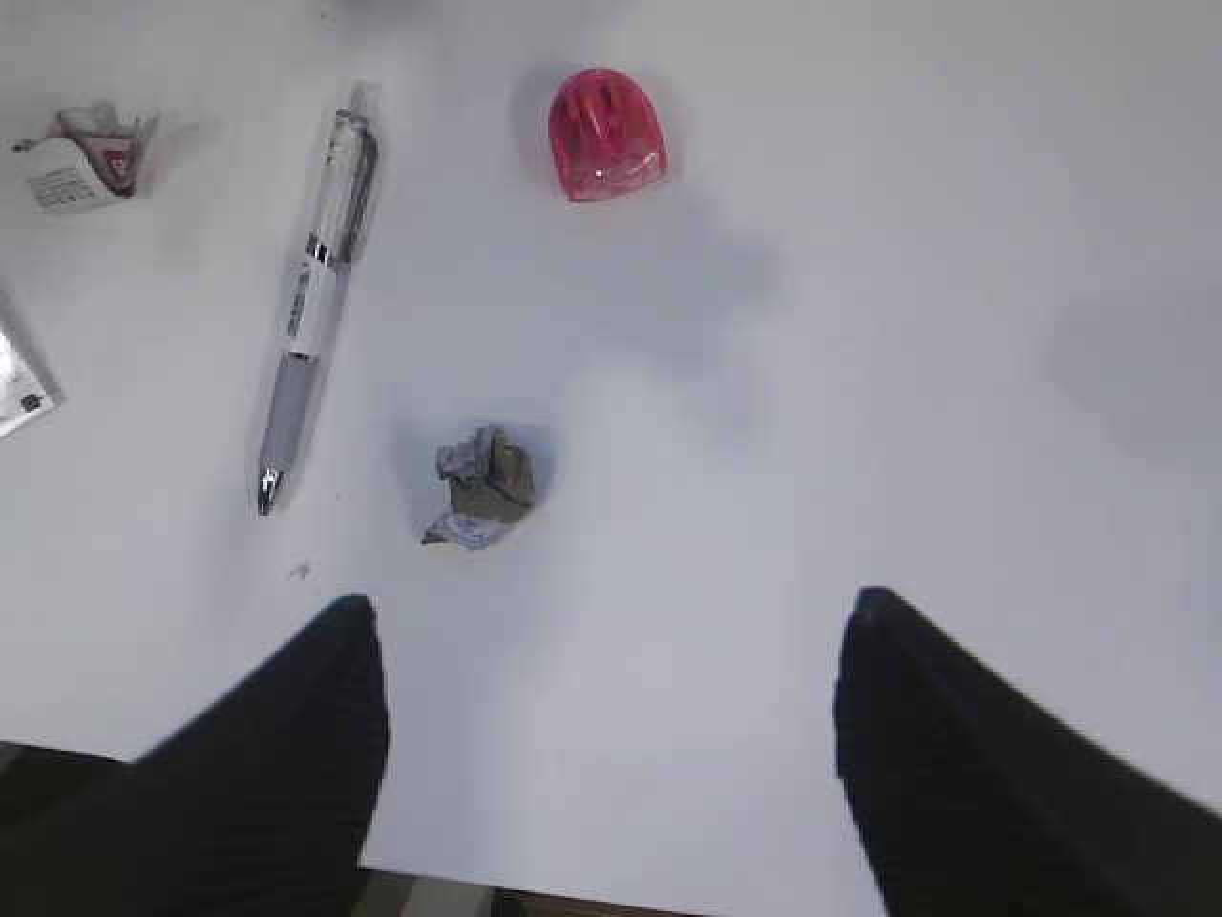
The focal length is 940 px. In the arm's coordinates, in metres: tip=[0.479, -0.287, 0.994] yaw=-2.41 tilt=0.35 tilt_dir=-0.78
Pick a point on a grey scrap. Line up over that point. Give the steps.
Grey scrap: pixel (485, 469)
Going straight down, the gripper lands at: (605, 447)
Offset right in the picture ≈ -0.039 m
Offset up in the picture ≈ -0.005 m
Picture right, in the arm's axes = (cos(yaw), sin(yaw)) = (cos(-2.41), sin(-2.41)) = (-0.744, -0.668)
Picture up, in the arm's axes = (-sin(yaw), cos(yaw)) = (0.668, -0.744)
Move = offset right × picture right + offset up × picture up = -0.039 × (-0.744, -0.668) + (-0.005) × (0.668, -0.744) = (0.026, 0.030) m
Target = tip + move = (0.479, -0.287) + (0.026, 0.030) = (0.505, -0.257) m
Distance to move = √(0.026² + 0.030²) = 0.040 m
Already lined up (within 0.02 m)? 0.040 ≥ 0.02, so no
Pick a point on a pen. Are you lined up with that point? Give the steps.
Pen: pixel (350, 167)
Going straight down, the gripper lands at: (605, 447)
Offset right in the picture ≈ -0.087 m
Offset up in the picture ≈ 0.095 m
Picture right, in the arm's axes = (cos(yaw), sin(yaw)) = (cos(-2.41), sin(-2.41)) = (-0.744, -0.668)
Picture up, in the arm's axes = (-sin(yaw), cos(yaw)) = (0.668, -0.744)
Move = offset right × picture right + offset up × picture up = -0.087 × (-0.744, -0.668) + 0.095 × (0.668, -0.744) = (0.128, -0.013) m
Target = tip + move = (0.479, -0.287) + (0.128, -0.013) = (0.607, -0.300) m
Distance to move = √(0.128² + (-0.013)²) = 0.129 m
Lined up (within 0.02 m)? 0.129 ≥ 0.02, so no
